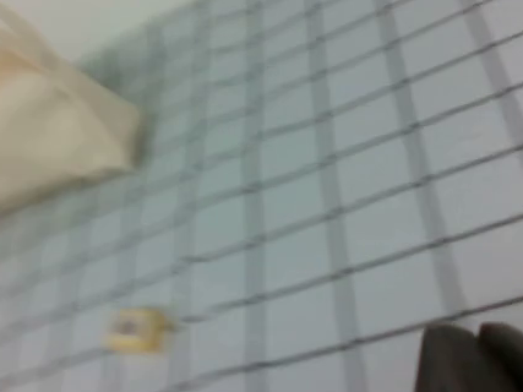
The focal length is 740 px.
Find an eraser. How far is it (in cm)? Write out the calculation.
Location: (136, 331)
Edges: (140, 308), (140, 354)
Apparent span = 354 - 308 = 46 px
Physical span ~ 2.7 cm
Depth = focal length * physical span / apparent span = 740 * 2.7 / 46 = 43.4 cm
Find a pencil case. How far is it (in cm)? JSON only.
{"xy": [21, 128], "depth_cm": 55.4}
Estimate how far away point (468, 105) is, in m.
0.403
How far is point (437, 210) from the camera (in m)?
0.369
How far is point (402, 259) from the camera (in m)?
0.363
